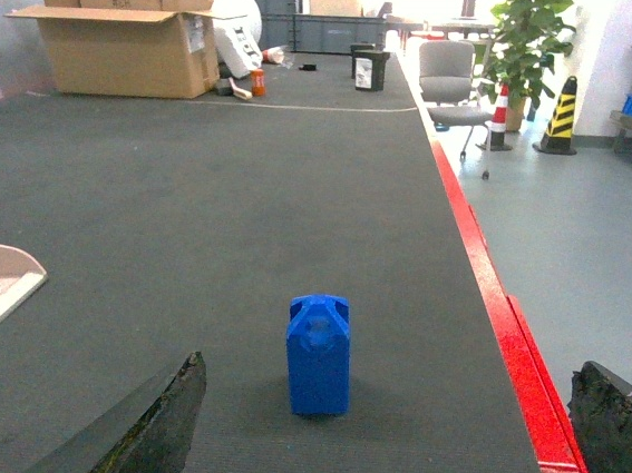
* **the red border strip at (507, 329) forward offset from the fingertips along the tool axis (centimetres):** 28.7
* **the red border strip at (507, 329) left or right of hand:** right
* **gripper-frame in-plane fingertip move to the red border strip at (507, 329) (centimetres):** 15.0 right / 20.9 down
